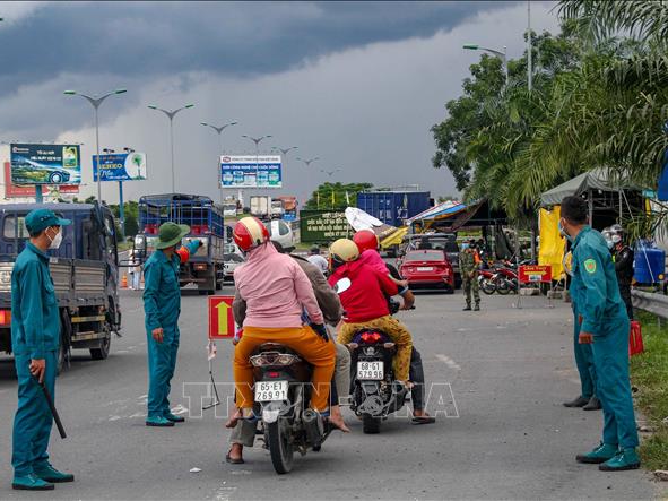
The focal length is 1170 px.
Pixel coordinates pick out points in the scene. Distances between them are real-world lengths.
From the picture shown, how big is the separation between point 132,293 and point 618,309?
1513 inches

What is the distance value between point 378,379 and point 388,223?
63994 mm

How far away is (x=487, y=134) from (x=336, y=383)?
3435 cm

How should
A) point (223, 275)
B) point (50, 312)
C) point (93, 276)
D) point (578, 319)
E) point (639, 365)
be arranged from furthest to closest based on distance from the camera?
point (223, 275) > point (93, 276) > point (639, 365) > point (578, 319) > point (50, 312)

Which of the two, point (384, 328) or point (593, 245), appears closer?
point (593, 245)

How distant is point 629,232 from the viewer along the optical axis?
58.3 ft

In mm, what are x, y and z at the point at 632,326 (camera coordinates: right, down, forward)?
(3165, 803, 12409)

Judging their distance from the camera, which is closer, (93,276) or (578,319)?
(578,319)

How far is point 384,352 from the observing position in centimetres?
1054

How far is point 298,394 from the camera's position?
28.3 feet

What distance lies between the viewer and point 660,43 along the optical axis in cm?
1487

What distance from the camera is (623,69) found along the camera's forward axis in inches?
600

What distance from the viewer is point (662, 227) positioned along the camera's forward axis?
18.7 m

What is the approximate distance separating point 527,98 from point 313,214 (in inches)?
1306

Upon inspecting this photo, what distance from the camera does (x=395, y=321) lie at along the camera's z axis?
425 inches

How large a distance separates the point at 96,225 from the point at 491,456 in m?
11.7

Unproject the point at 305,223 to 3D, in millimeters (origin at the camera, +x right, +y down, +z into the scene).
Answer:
(-1656, -1590, 68361)

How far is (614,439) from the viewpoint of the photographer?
28.7 feet

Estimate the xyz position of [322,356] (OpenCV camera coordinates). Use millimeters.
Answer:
(-84, 793, 8711)

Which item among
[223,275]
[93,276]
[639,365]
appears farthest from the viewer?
[223,275]

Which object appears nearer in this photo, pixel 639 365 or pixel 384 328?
pixel 384 328

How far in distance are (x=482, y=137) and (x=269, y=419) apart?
1399 inches

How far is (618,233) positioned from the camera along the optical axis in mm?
15784
